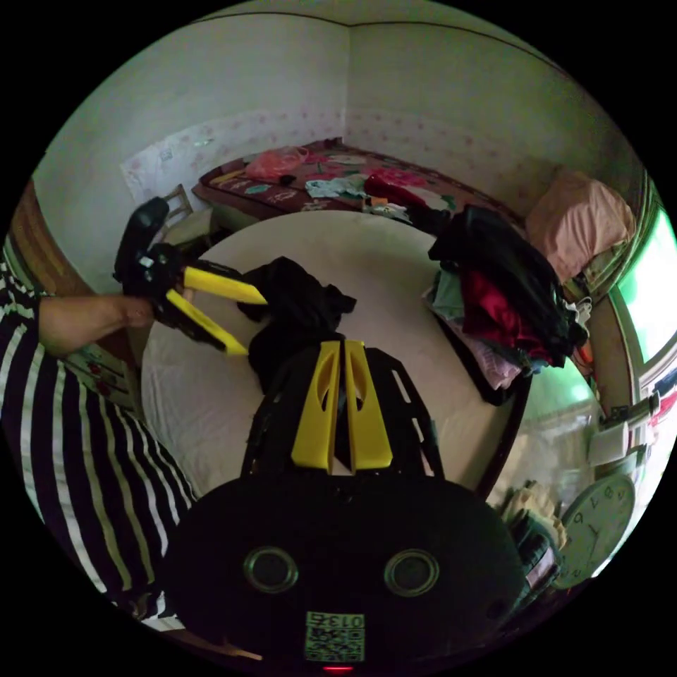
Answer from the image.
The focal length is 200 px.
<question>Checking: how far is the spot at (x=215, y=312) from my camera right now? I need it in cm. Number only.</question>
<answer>44.3</answer>
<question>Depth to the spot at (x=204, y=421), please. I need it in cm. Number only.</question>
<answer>32.7</answer>
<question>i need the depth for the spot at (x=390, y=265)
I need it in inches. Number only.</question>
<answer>20.6</answer>
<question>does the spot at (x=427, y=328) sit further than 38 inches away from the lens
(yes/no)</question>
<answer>No</answer>
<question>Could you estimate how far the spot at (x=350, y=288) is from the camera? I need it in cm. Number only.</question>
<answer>47.8</answer>
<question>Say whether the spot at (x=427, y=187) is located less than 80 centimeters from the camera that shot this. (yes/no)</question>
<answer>No</answer>
